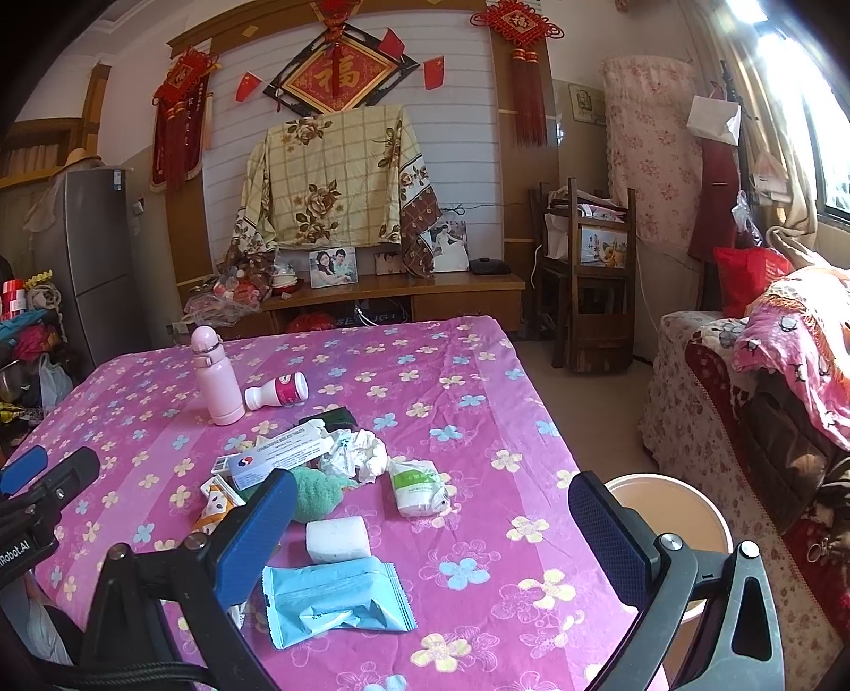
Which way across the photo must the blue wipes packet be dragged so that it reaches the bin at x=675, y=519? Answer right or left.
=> right
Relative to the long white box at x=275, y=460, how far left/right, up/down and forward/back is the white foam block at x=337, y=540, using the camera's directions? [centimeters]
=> right: 7.5 cm / down: 6.0 cm / back: 4.2 cm
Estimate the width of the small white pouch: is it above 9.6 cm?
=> no
